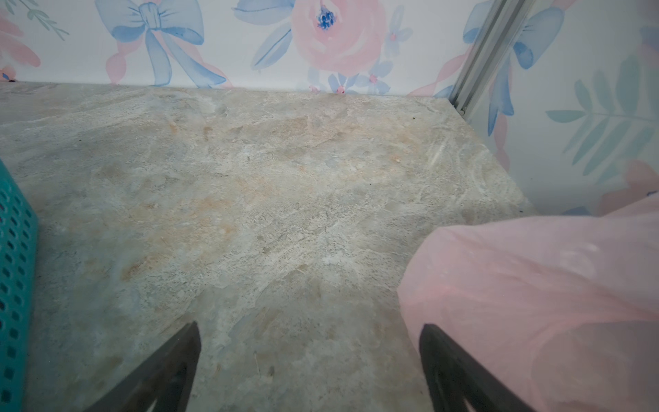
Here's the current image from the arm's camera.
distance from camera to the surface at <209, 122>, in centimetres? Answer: about 31.3 cm
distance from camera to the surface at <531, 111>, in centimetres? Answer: about 30.1 cm
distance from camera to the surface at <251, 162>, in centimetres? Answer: about 26.5 cm
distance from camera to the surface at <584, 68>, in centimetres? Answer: about 24.9 cm
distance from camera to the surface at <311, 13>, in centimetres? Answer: about 33.3 cm
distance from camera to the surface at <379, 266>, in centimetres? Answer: about 19.3 cm
